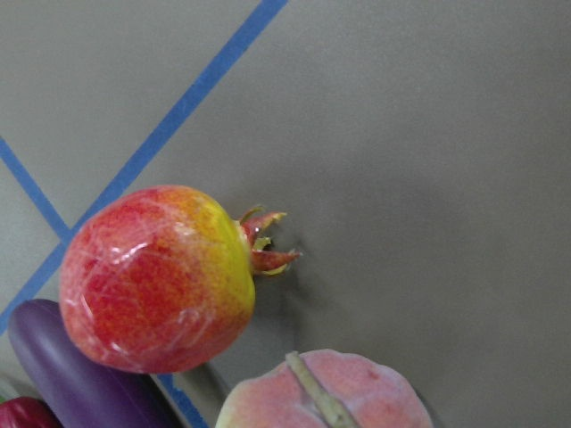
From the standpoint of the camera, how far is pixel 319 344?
19.6 cm

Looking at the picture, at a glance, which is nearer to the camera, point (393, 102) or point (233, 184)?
point (393, 102)

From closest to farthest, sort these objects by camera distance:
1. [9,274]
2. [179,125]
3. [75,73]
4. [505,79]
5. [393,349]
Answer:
1. [505,79]
2. [393,349]
3. [179,125]
4. [75,73]
5. [9,274]

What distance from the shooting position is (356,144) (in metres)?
0.182

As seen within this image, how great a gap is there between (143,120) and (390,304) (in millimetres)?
156

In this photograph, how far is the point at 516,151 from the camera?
0.531 feet

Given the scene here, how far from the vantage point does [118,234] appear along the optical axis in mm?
145

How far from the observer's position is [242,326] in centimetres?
16.4

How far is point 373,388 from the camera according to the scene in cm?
14.7

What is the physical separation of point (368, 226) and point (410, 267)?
0.083 ft

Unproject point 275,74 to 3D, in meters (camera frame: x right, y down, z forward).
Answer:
(-0.005, -0.064, 0.192)

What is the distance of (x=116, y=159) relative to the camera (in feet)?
0.744

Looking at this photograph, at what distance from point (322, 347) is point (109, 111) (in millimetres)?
168

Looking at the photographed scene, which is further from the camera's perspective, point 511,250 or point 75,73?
point 75,73

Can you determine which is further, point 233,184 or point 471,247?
point 233,184

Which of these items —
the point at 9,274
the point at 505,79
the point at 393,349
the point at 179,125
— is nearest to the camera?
the point at 505,79

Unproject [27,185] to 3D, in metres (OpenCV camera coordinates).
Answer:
(-0.159, -0.017, 0.252)

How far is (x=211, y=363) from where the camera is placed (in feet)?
0.713

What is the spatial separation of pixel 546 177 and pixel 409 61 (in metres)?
0.071

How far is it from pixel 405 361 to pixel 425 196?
0.243ft

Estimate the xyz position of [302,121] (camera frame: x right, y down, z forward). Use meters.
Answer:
(0.007, -0.042, 0.190)

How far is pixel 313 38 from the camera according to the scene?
18.4 centimetres

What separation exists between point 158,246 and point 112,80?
12.7cm
